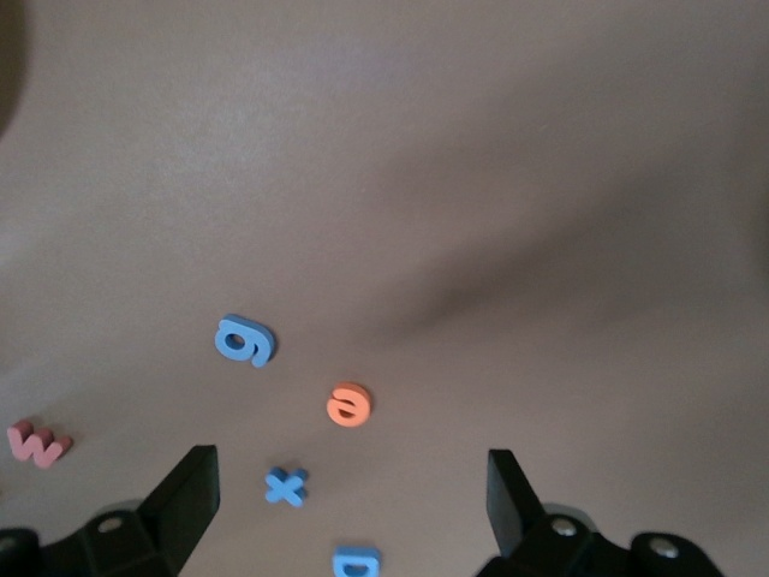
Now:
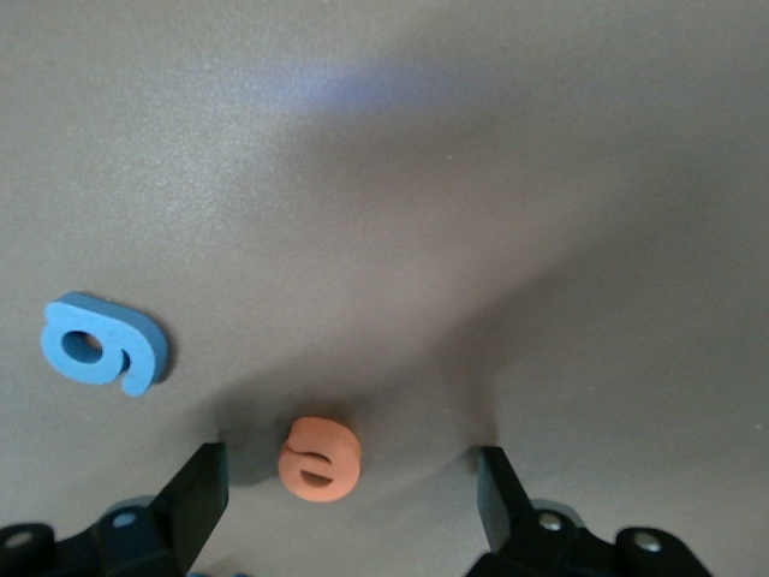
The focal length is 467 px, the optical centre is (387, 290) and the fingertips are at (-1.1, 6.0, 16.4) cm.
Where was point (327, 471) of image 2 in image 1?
[352, 410]
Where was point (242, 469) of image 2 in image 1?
[308, 406]
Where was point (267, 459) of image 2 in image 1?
[321, 402]
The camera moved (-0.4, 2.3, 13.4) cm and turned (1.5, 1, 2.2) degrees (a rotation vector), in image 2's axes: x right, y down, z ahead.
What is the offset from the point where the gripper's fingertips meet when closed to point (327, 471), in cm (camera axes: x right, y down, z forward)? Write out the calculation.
In image 1: (352, 410)
Lens distortion: too large to triangulate
Depth by eye ≈ 14.3 cm
Right of the camera = (x - centre x) · depth / focal length = (327 - 387) · 14.3 / 467 = -1.8 cm
Down from the camera = (y - centre y) · depth / focal length = (471 - 290) · 14.3 / 467 = 5.5 cm
From the fingertips = (right, down, depth) - fingertips = (-1.8, 5.5, 14.3) - (-1.1, 6.0, 16.4) = (-0.7, -0.5, -2.1) cm
Between the fingers? yes
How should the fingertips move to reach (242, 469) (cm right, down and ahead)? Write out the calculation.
In image 1: (308, 406)
Lens distortion: small
Corrected for the turn = (308, 406) rotated by (-1.5, -1, -2.2) degrees = (304, 423)
Disparity in x = 304 - 242 = 62 px
Pixels from centre = 304 - 387 = -83 px
Depth = (focal length · move right - pixels from centre · move ahead) / disparity = (467 · (-0.4) - (-83) · 13.4) / 62 = (-186.8 - (-1112.2)) / 62 = 925.4 / 62 = 14.9 cm
Right of the camera = (x - centre x) · depth / focal length = (242 - 387) · 14.9 / 467 = -4.6 cm
Down from the camera = (y - centre y) · depth / focal length = (469 - 290) · 14.9 / 467 = 5.7 cm
From the fingertips = (right, down, depth) - fingertips = (-4.6, 5.7, 14.9) - (-1.1, 6.0, 16.4) = (-3.5, -0.3, -1.5) cm
Between the fingers? maybe
